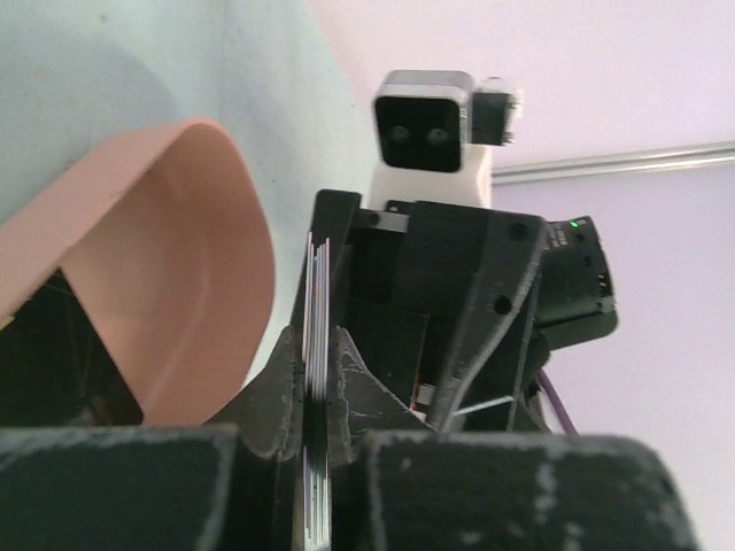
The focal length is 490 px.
Quick check: how far is the spot at pixel (632, 189) from the spot at pixel (185, 292)?
A: 910 mm
B: 433 mm
C: 206 mm
A
The spot at pixel (90, 122) from the spot at pixel (56, 251), distance?
A: 169 mm
B: 91 mm
C: 49 mm
B
Could you work out the distance between the spot at pixel (372, 320) and the spot at pixel (562, 109)?
A: 616 mm
B: 1325 mm
A
Which of the two, the spot at pixel (90, 122) or the spot at pixel (56, 251), is further from the camera?
A: the spot at pixel (56, 251)
B: the spot at pixel (90, 122)
B
